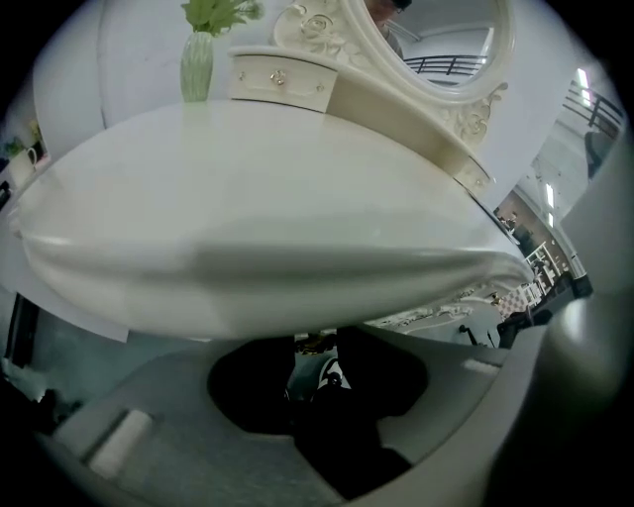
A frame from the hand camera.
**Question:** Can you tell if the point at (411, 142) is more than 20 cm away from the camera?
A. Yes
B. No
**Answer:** A

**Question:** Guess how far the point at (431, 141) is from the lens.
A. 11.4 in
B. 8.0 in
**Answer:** A

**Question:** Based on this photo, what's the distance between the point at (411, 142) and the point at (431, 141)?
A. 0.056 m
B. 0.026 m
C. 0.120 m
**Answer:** A

